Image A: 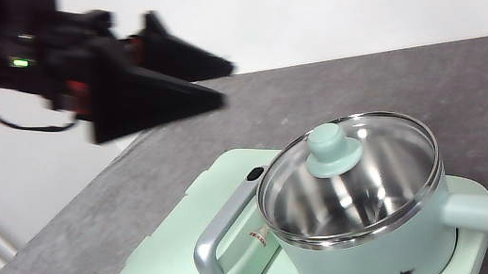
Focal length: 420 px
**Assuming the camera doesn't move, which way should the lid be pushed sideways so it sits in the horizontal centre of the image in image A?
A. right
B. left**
B

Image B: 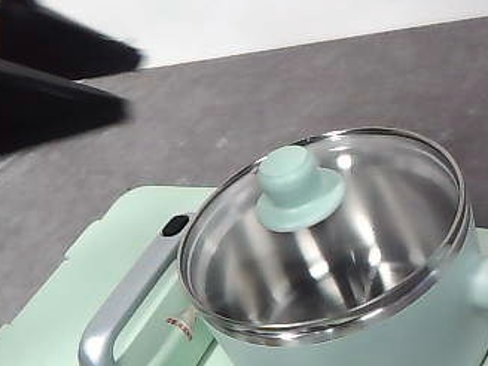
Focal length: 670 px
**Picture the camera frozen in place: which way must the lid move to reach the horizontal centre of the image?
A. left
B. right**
A

